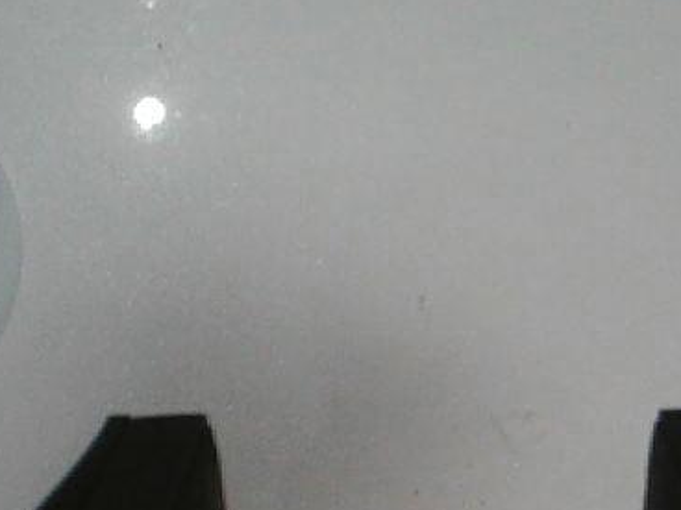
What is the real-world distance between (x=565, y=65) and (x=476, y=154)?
0.06 metres

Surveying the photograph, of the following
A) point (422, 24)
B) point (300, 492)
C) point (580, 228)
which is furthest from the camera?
point (422, 24)

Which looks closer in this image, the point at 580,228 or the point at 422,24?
the point at 580,228

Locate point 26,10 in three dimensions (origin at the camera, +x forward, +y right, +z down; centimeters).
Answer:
(42.3, -14.0, -11.1)

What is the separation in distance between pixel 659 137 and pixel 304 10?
0.17m

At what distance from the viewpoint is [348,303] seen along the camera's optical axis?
367mm

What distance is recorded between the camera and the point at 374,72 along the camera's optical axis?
405 millimetres

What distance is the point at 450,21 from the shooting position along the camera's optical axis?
0.41m

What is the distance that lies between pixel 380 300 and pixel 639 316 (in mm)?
105

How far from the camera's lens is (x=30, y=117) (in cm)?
40.4

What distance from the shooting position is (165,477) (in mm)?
98

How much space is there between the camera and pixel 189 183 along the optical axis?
38.9 cm

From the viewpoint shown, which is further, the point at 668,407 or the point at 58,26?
the point at 58,26

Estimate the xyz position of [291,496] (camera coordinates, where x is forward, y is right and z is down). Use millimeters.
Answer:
(343, -18, 89)

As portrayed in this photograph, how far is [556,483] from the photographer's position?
13.35 inches

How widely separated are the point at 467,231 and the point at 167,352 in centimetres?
12.9

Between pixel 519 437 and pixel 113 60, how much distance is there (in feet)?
0.78

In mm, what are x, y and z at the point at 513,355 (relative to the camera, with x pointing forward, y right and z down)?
(357, 68, 40)

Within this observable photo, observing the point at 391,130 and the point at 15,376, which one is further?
the point at 391,130

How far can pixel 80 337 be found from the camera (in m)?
0.37

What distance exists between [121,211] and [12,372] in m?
0.07

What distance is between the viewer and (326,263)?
0.37 meters

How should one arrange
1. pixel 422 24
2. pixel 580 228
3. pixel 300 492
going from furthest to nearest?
pixel 422 24 > pixel 580 228 > pixel 300 492
